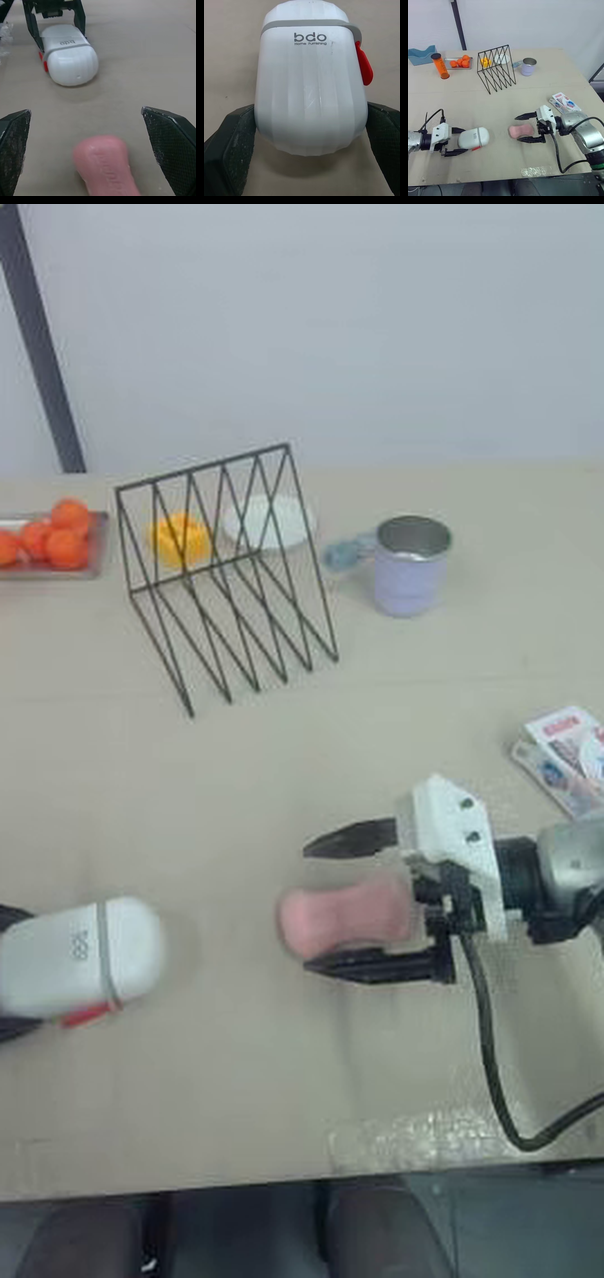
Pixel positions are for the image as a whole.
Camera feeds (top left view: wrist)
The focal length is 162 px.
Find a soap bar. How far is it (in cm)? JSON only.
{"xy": [106, 167], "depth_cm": 12.9}
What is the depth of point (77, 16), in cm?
27.1
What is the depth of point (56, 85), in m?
0.228
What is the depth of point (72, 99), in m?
0.211
